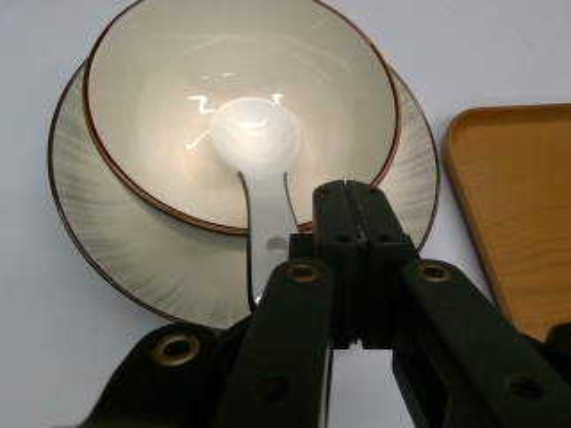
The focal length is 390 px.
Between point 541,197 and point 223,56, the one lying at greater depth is point 541,197.
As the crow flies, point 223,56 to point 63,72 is 0.103 metres.
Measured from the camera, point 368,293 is 0.083 metres away.
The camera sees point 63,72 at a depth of 0.224 metres.
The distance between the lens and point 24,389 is 0.157 metres.
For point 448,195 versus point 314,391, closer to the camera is point 314,391.
